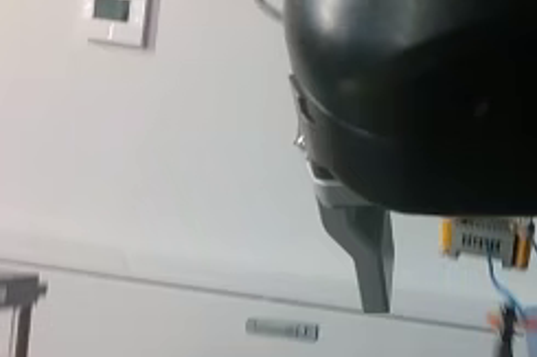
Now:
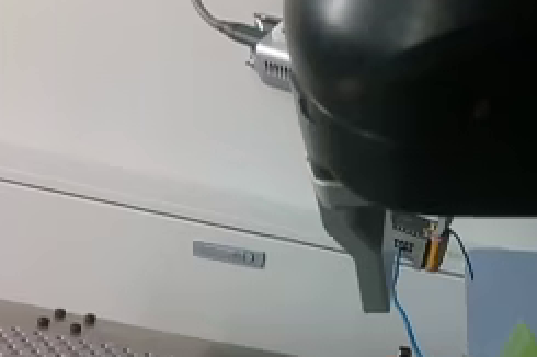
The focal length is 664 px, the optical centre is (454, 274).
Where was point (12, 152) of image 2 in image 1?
[67, 245]
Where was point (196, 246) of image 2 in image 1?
[249, 323]
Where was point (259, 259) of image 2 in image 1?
[313, 331]
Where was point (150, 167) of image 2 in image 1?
[200, 252]
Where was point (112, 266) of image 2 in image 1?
[165, 348]
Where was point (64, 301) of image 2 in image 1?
out of view
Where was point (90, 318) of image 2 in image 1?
out of view
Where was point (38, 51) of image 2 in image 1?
[92, 149]
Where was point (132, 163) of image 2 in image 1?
[183, 249]
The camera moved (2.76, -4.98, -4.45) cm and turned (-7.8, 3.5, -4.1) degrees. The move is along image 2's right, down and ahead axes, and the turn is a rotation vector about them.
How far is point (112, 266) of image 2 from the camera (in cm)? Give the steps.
Match in image 1: (165, 348)
Lens distortion: small
With the camera's turn undone = (165, 348) rotated by (7.8, -3.5, 4.1) degrees = (115, 235)
Disparity in y = 235 - 266 = -31 px
Pixels from centre = 235 - 274 = -39 px
Depth = (focal length * move down - pixels from centre * move ahead) / disparity = (664 * (-4.98) - (-39) * (-4.45)) / (-31) = (-3306.72 - 173.55) / (-31) = -3480.27 / (-31) = 112.3 cm
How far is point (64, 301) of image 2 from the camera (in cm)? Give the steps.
Match in image 1: out of view, so can't triangulate
Estimated depth ≈ 112.7 cm
